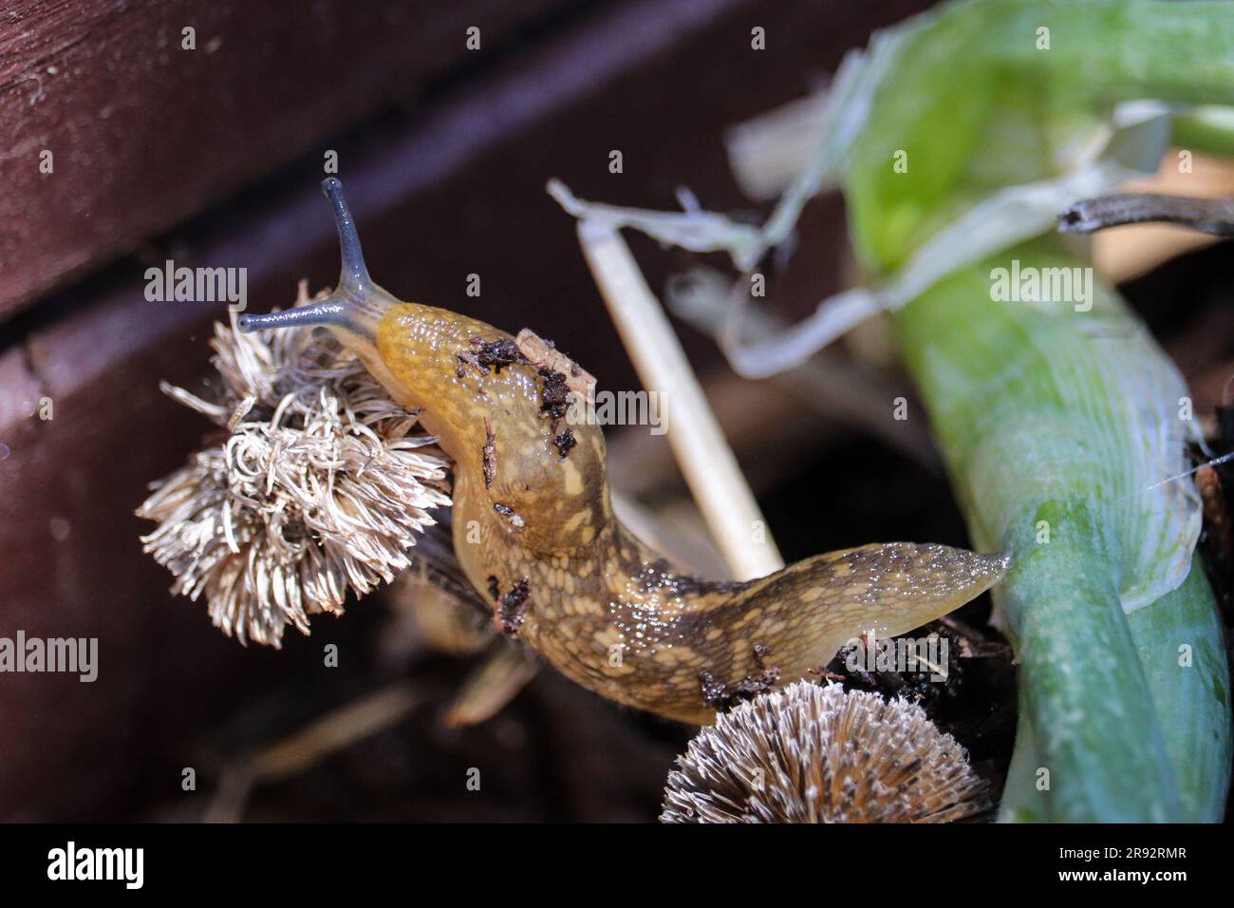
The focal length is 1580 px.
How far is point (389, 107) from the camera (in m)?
0.13
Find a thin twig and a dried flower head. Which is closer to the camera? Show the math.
Thin twig: pixel (682, 406), depth ~ 13.1 cm
Dried flower head: pixel (292, 484), depth ~ 10.7 cm
Comparison: 10.7 < 13.1
Closer to the camera: dried flower head
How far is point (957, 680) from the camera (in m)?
0.11
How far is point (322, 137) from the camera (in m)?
0.13
